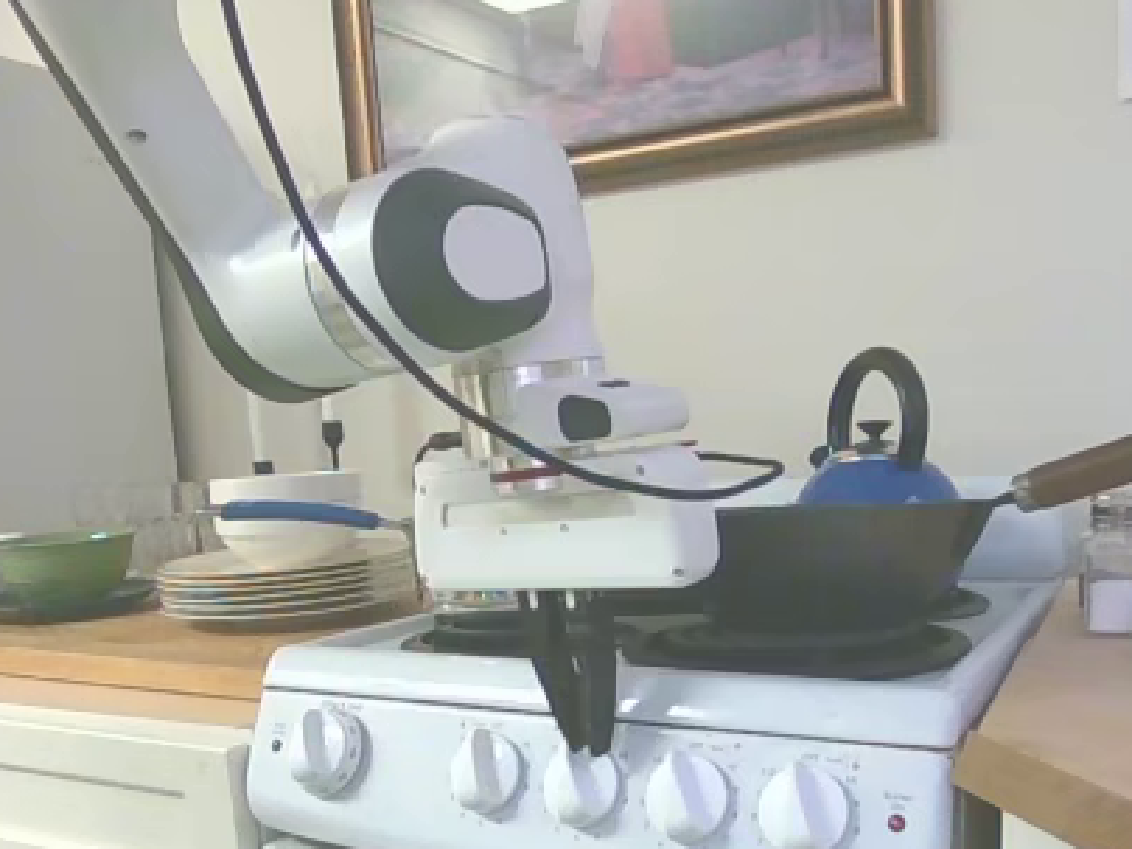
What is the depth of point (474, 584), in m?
0.661
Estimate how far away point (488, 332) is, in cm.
53.2
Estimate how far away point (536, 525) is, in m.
0.623
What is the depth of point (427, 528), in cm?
67.4
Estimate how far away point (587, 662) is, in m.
0.629
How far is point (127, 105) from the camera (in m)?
0.507
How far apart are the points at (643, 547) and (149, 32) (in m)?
0.333
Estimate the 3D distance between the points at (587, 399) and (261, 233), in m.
0.180
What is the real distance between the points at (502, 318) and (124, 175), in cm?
19.4
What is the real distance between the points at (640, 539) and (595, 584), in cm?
5.3
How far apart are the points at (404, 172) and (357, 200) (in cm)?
2.5
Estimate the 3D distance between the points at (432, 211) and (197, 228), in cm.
13.2
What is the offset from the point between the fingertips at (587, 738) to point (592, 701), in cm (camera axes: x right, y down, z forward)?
0.4, -2.3, -1.6
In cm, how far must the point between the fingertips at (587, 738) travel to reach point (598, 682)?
3.8
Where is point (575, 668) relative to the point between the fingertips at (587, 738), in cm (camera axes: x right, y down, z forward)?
-0.6, -4.3, -2.0
